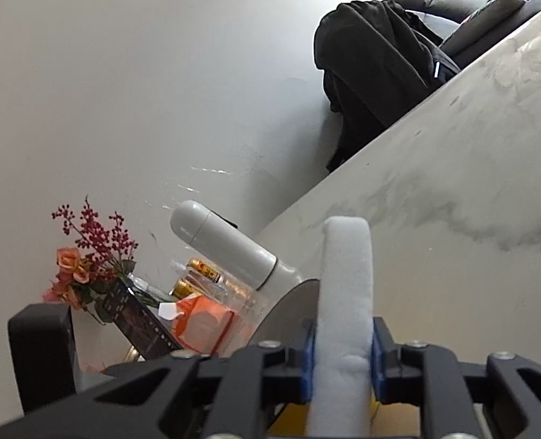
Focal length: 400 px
the white sponge at [345, 291] distance to camera (inches):
4.9
lens-to-point [440, 144] distance (inches):
14.3
depth at point [102, 66] (inches):
44.7
line length the white sponge at [345, 291] to point [463, 34] (inches):
48.1
camera-to-point [31, 19] distance (inches):
42.0
depth order point [463, 34] vs point [526, 333] - farther:
point [463, 34]
